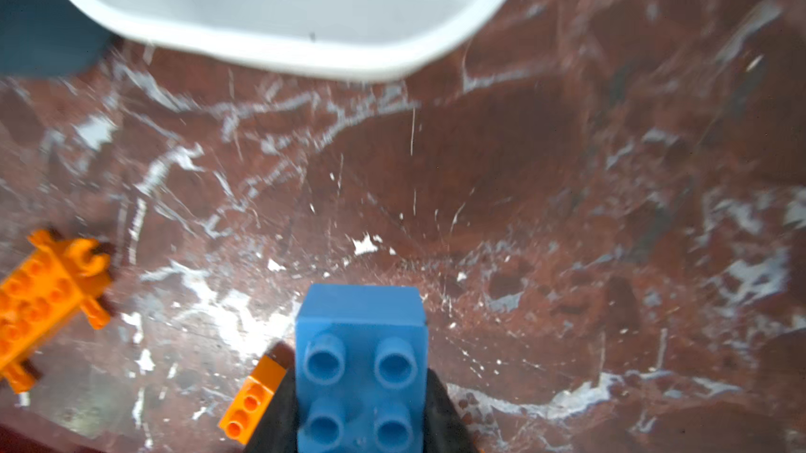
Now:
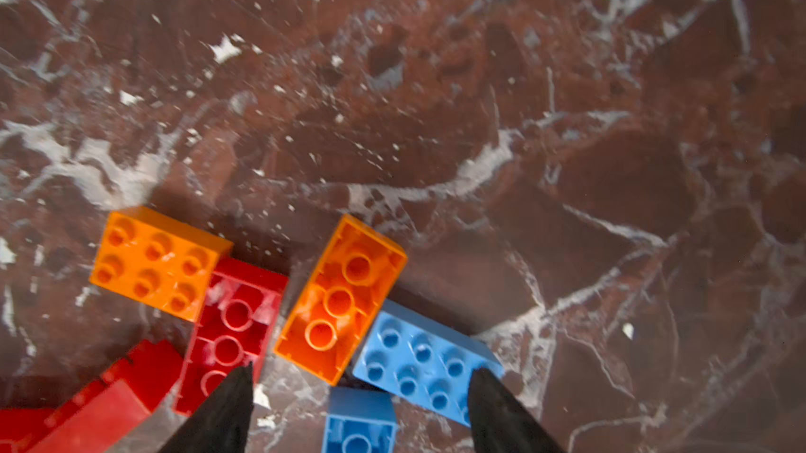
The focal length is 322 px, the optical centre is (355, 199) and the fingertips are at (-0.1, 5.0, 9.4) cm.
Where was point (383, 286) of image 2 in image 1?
out of view
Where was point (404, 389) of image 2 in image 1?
out of view
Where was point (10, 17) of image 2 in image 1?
[194, 181]
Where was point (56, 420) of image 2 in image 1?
out of view
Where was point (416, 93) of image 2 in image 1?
[528, 321]
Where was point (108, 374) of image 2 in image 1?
out of view
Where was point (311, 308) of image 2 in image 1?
out of view
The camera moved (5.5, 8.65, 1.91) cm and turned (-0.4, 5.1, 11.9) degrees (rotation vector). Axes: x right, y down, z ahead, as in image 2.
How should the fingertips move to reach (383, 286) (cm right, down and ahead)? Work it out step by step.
In image 1: out of view, so can't triangulate
Depth ≈ 14.1 cm
Right of the camera ≈ 1.2 cm
Down from the camera ≈ 3.6 cm
Offset = (right, down, depth) − fingertips = (1.2, 3.6, 14.1) − (-0.1, 5.0, 9.4) = (1.3, -1.4, 4.7) cm
Is that point where the fingertips would close? no
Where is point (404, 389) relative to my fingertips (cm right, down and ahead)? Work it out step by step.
In image 1: out of view, so can't triangulate
Depth ≈ 14.9 cm
Right of the camera ≈ 2.3 cm
Down from the camera ≈ 8.3 cm
Offset = (right, down, depth) − fingertips = (2.3, 8.3, 14.9) − (-0.1, 5.0, 9.4) = (2.4, 3.3, 5.5) cm
Is that point where the fingertips would close? no
